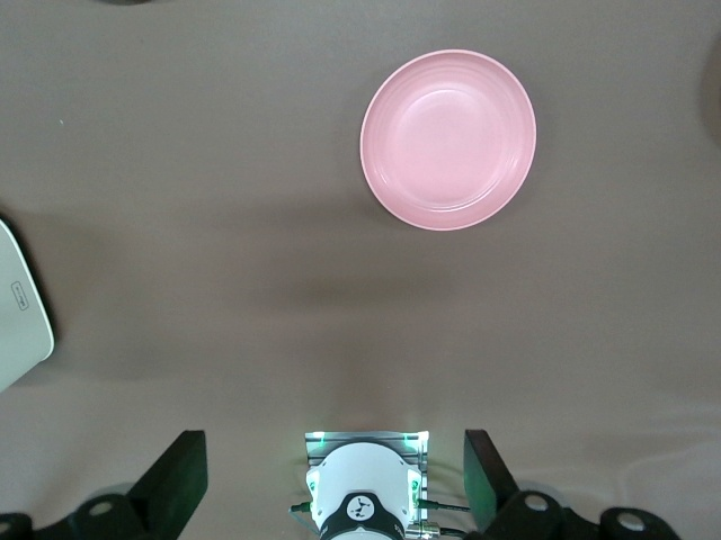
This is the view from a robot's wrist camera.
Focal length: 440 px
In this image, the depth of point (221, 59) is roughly 0.480 m.
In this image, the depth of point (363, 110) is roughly 0.501 m.
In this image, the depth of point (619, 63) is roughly 0.478 m.
